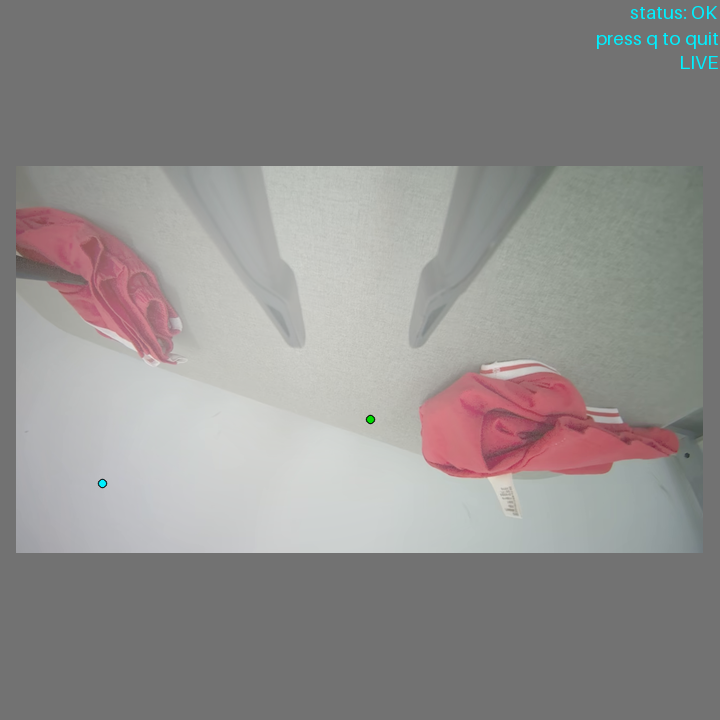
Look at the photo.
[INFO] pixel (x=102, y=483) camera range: 47 cm
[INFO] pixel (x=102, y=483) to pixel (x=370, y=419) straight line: 55 cm
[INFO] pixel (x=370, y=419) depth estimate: 34 cm
